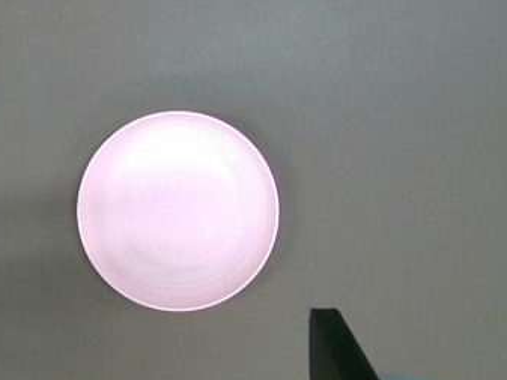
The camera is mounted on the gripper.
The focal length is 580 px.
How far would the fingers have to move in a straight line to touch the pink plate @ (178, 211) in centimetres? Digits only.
42.1
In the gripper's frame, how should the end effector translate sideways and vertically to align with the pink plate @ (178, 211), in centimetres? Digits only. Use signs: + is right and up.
(1.6, -9.0)
